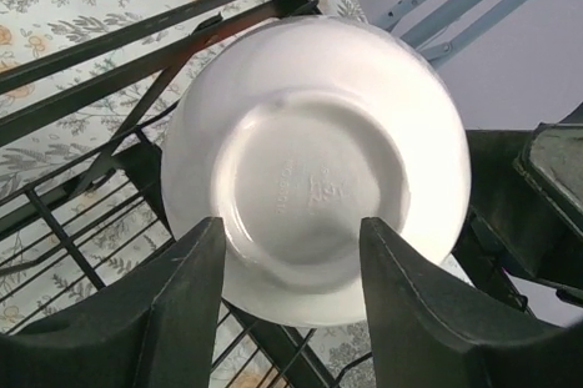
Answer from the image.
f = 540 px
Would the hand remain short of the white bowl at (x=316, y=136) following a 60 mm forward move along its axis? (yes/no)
no
